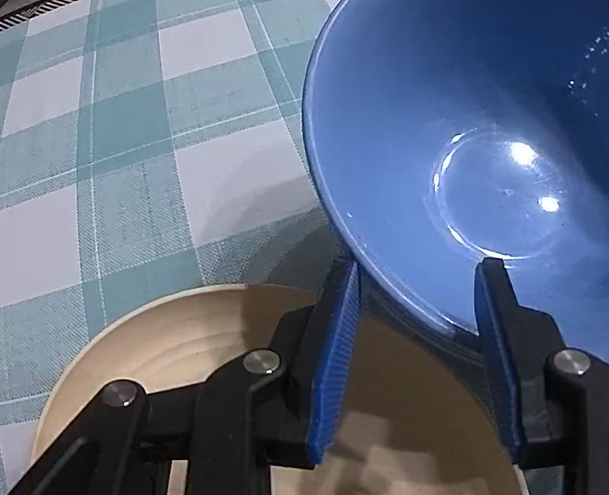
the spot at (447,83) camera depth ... 20.5 cm.
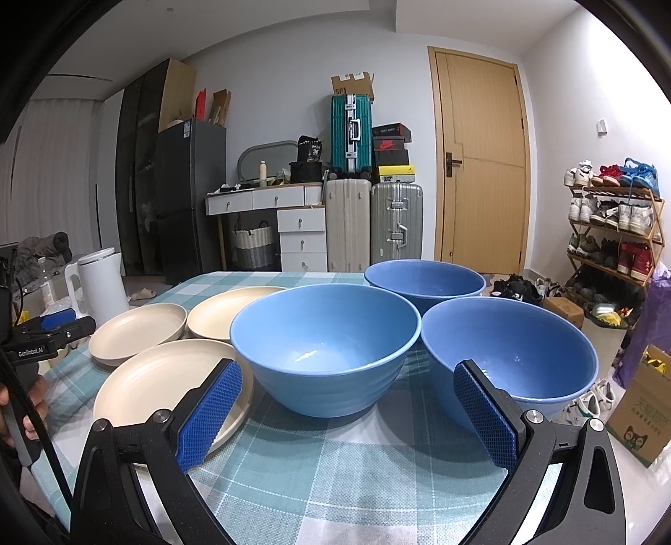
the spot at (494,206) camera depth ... 222.6 cm.
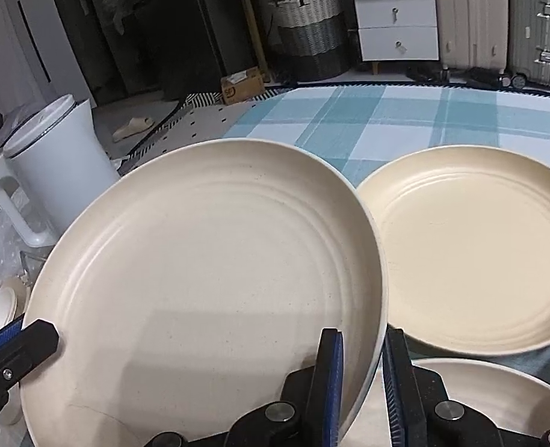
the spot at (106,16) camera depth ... 215.4 cm.
